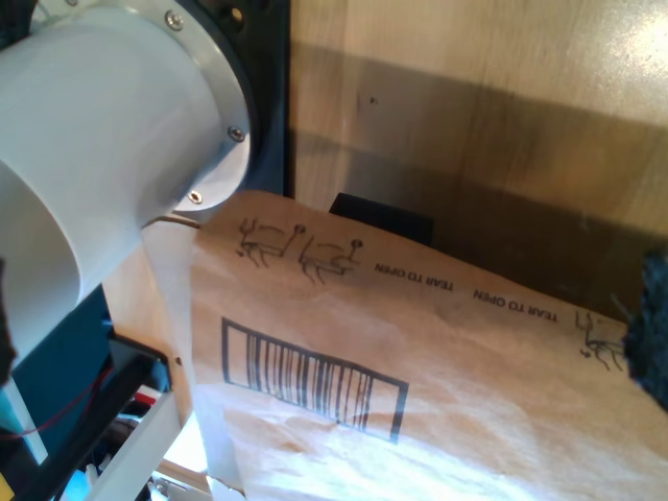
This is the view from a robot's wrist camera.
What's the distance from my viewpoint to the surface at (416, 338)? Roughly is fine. The depth is 21 cm.
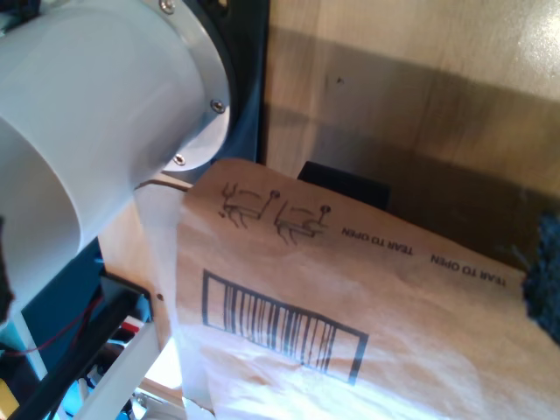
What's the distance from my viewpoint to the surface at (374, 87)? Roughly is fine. The depth is 26 cm.
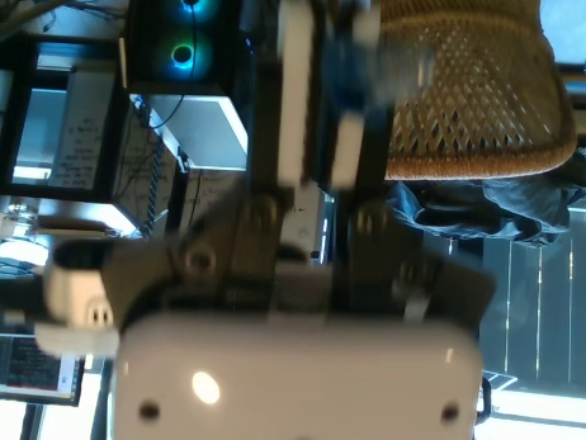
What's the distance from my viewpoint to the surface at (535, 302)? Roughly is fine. The depth is 321 cm.
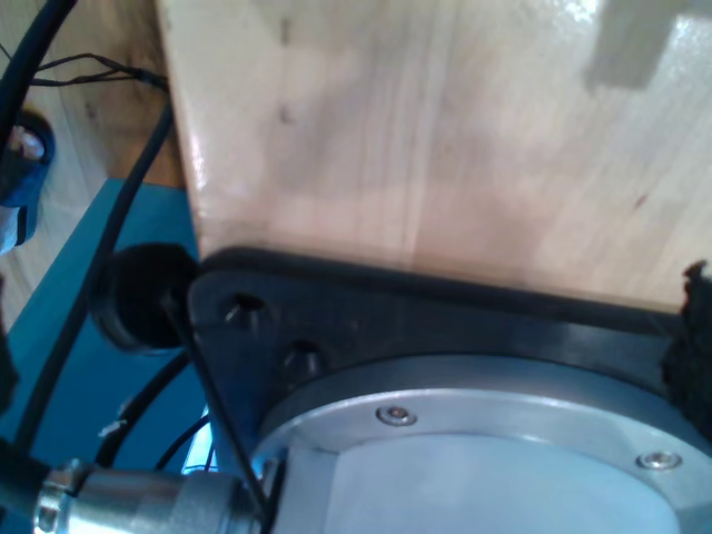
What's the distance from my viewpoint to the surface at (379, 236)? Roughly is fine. The depth is 13 cm.
